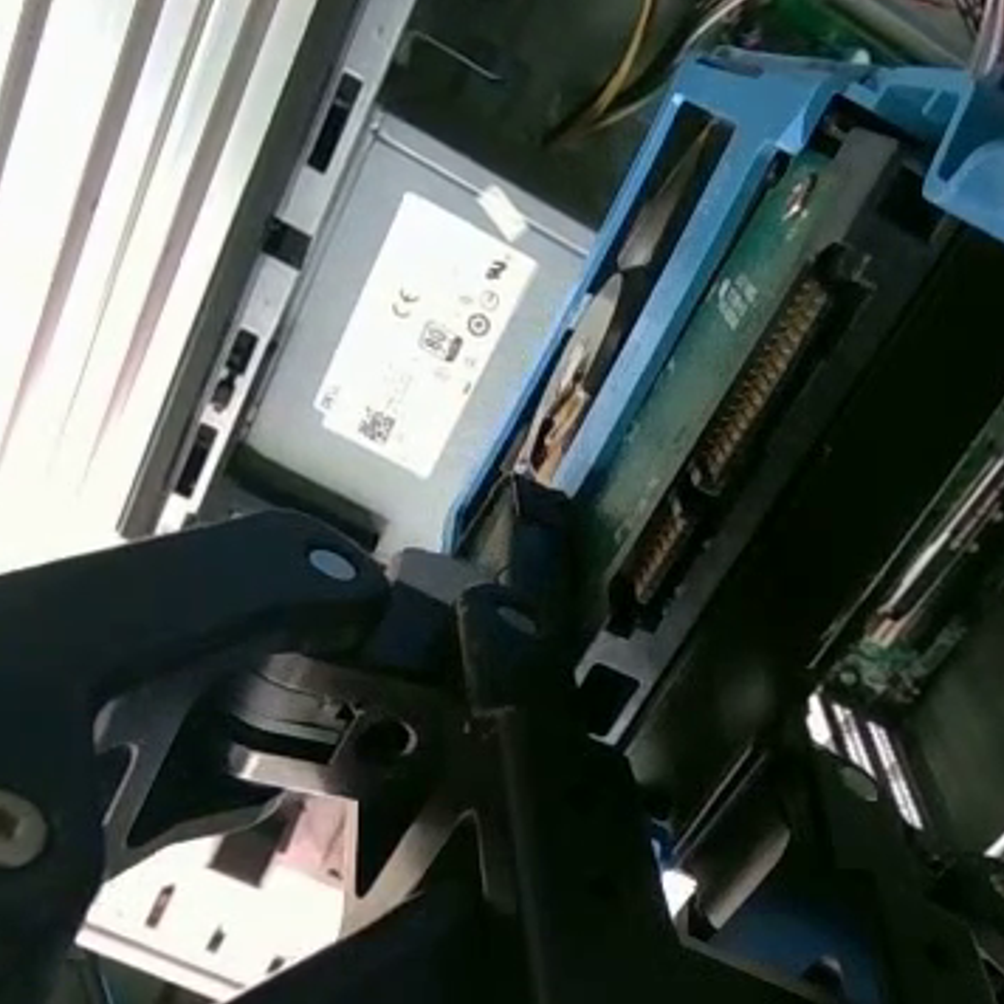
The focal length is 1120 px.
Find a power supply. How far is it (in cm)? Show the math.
Pixel: (407, 311)
Endpoints: (326, 492), (487, 169)
Size in the image = sqrt((487 - 326)^2 + (492 - 169)^2) = 361 px
Real size ≈ 11.3 cm
Depth = focal length * real size / size in the image = 1120 * 11.3 / 361 = 35.1 cm
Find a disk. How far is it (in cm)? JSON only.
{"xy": [745, 356], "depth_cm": 11.9}
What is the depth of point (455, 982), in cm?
7.7
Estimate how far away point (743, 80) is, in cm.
15.5
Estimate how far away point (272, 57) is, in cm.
29.8
